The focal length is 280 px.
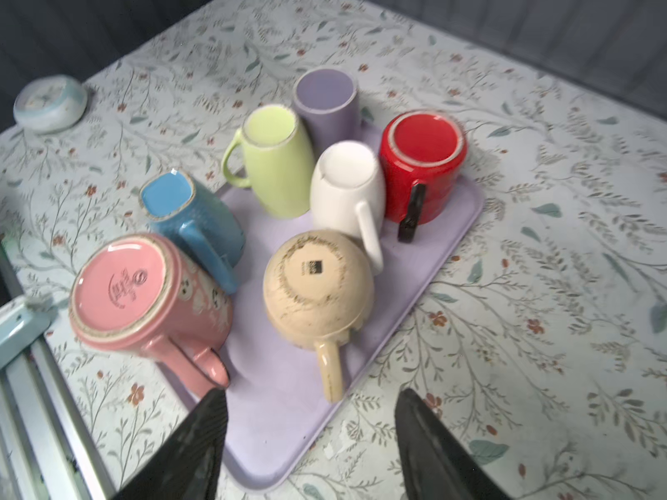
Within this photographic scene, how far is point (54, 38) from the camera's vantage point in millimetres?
469

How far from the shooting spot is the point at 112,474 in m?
0.247

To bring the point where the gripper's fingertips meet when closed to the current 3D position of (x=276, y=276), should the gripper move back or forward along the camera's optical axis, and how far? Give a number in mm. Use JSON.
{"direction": "forward", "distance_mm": 132}

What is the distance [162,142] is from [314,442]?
0.432m

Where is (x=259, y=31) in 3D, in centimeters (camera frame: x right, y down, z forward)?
(-14.2, -39.0, 51.6)

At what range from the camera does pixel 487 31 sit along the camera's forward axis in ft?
1.582

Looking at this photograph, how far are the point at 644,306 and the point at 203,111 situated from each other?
0.591 m

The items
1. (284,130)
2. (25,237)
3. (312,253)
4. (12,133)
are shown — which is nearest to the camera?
(312,253)

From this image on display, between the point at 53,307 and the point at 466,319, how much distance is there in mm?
468

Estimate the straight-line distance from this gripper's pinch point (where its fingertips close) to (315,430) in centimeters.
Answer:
19.1

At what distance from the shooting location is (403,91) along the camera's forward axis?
43.5cm

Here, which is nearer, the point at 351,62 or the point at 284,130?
the point at 284,130

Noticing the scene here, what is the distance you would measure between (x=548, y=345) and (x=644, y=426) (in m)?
0.081

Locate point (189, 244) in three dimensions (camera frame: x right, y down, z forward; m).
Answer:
(-0.132, -0.005, 0.246)

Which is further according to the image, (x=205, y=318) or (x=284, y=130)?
(x=284, y=130)

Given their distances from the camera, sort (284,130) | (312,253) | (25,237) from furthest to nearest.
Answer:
1. (25,237)
2. (284,130)
3. (312,253)

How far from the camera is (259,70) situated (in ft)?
1.542

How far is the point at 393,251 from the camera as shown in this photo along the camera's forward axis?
32.5 centimetres

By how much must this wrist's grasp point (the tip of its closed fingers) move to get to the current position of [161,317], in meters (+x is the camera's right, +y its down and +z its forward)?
(-0.112, -0.004, 0.094)

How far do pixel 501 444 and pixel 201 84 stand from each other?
0.598 metres

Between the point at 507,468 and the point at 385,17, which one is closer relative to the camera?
the point at 507,468

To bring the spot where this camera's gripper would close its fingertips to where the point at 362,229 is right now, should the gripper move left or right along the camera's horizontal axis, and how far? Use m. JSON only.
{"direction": "right", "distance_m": 0.033}

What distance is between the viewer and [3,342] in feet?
0.893

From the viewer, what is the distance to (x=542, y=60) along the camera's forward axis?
45.9 centimetres

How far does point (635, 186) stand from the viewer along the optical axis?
1.155 ft

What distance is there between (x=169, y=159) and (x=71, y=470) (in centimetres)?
35.4

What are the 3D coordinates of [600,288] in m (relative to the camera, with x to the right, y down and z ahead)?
(0.267, 0.036, 0.306)
